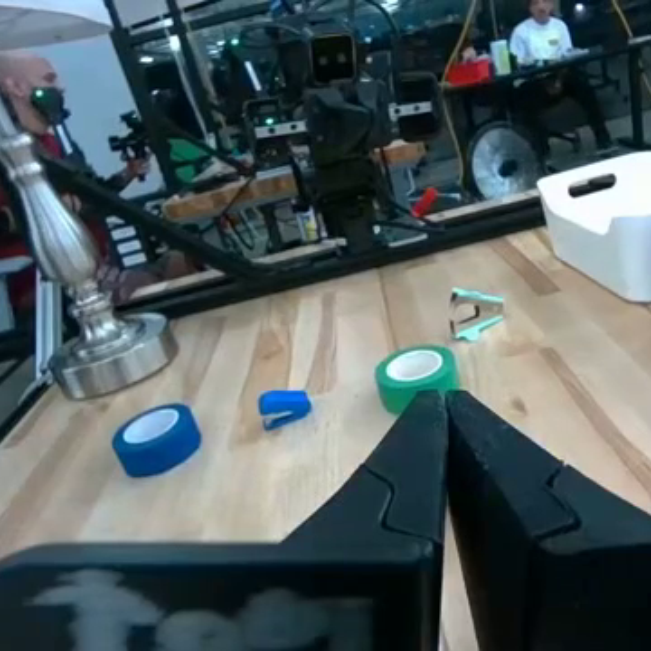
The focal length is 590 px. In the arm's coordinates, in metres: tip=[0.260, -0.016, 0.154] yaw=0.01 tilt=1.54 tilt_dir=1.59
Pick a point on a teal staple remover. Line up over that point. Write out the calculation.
Teal staple remover: pixel (483, 306)
Where the gripper would land: below the picture
Offset right in the picture ≈ 0.029 m
Offset up in the picture ≈ 0.396 m
Picture right, in the arm's axes = (cos(yaw), sin(yaw)) = (cos(0.01), sin(0.01)) = (1.000, 0.010)
Picture up, in the arm's axes = (-sin(yaw), cos(yaw)) = (-0.010, 1.000)
Move = offset right · picture right + offset up · picture up = 0.029 · (1.000, 0.010) + 0.396 · (-0.010, 1.000) = (0.025, 0.396) m
Target = tip + move = (0.260, -0.016) + (0.025, 0.396) = (0.285, 0.380) m
Length of the move = √(0.025² + 0.396²) = 0.397 m
Already lined up (within 0.02 m)? 0.397 ≥ 0.02, so no
